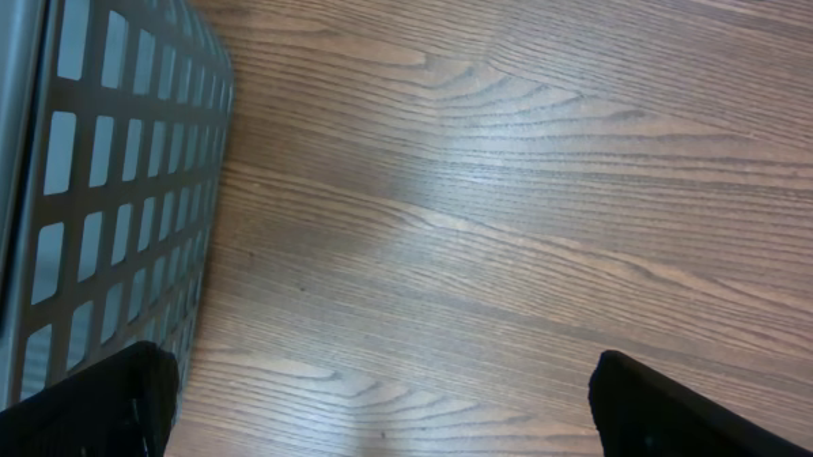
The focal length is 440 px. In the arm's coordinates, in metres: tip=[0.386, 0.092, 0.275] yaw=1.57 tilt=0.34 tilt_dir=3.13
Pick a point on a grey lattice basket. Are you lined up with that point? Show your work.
Grey lattice basket: at (131, 102)
Going straight down, the gripper lands at: (377, 214)
Error right in the picture ~ -0.098 m
Error up in the picture ~ 0.066 m
Picture right, in the arm's axes = (cos(yaw), sin(yaw)) = (cos(1.57), sin(1.57)) = (0.001, 1.000)
Picture up, in the arm's axes = (-sin(yaw), cos(yaw)) = (-1.000, 0.001)
Move = error right * picture right + error up * picture up = -0.098 * (0.001, 1.000) + 0.066 * (-1.000, 0.001) = (-0.066, -0.098) m
Goal = tip + move = (0.386, 0.092) + (-0.066, -0.098) = (0.320, -0.006) m
Length of the move = sqrt((-0.066)**2 + (-0.098)**2) = 0.118 m
Lined up (within 0.02 m)? 0.118 >= 0.02, so no
